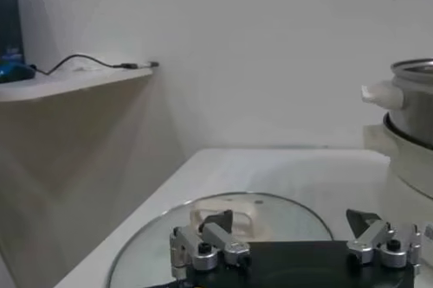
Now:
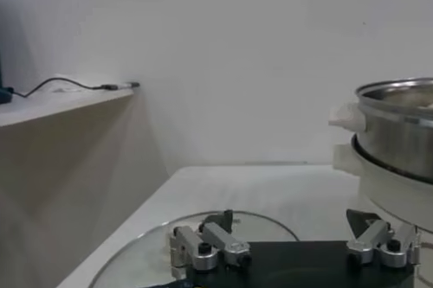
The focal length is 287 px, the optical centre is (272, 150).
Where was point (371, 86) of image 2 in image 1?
[407, 64]
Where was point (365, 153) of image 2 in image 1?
[399, 132]
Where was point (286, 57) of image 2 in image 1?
[309, 35]
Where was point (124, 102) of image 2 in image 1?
[143, 81]
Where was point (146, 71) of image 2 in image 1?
[165, 50]
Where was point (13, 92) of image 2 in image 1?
[36, 69]
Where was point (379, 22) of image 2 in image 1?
out of view
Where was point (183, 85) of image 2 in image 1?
[202, 64]
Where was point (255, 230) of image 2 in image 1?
[277, 214]
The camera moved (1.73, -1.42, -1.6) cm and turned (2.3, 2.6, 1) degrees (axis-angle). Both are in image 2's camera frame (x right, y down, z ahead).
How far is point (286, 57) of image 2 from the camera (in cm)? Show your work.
In image 1: (309, 35)
Lens distortion: small
Without the rotation = (309, 35) rotated by (-2.3, -2.6, -1) degrees = (294, 48)
Disparity in y = 48 - 57 = -9 px, too small to triangulate
Depth by eye ~ 65.0 cm
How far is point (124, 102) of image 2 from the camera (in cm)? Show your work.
In image 1: (143, 81)
Lens distortion: small
Without the rotation = (143, 81) rotated by (-2.3, -2.6, -1) degrees = (127, 94)
Disparity in y = 94 - 102 = -8 px, too small to triangulate
Depth by eye ~ 72.7 cm
